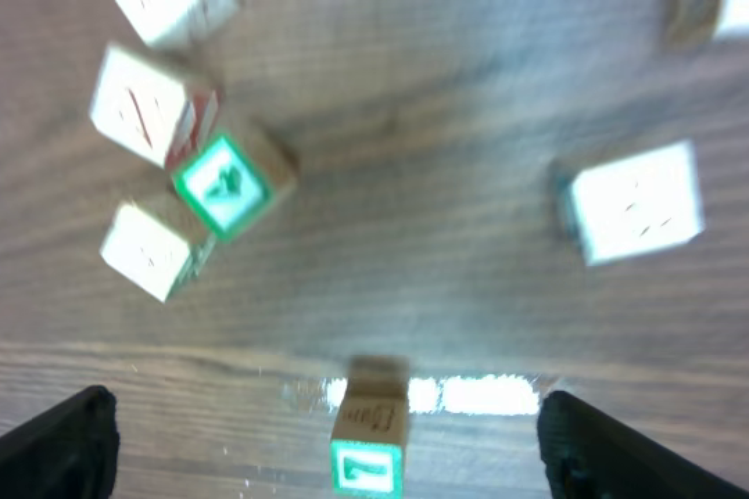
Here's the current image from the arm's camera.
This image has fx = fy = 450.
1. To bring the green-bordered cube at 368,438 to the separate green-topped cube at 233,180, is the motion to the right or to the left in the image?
left
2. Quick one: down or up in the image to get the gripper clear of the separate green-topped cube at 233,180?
down
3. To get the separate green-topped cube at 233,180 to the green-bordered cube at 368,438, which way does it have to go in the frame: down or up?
down
